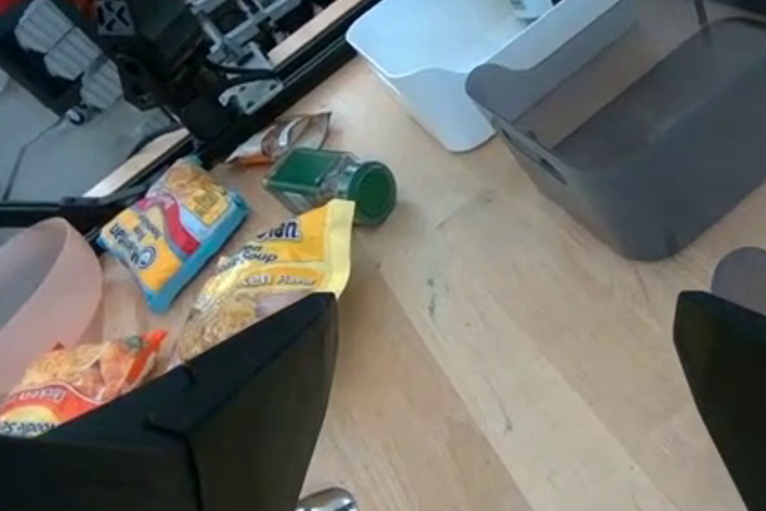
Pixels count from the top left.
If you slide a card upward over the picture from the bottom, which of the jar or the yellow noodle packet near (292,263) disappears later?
The jar.

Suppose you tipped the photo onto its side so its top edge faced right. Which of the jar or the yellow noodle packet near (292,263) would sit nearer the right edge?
The jar.

